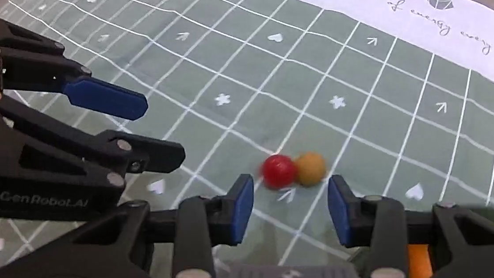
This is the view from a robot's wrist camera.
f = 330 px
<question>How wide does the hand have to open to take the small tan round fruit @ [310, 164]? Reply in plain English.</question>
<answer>The breadth of the small tan round fruit @ [310, 164] is about 23 mm.</answer>
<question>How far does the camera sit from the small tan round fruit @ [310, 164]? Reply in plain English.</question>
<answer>The small tan round fruit @ [310, 164] has a depth from the camera of 251 mm.</answer>
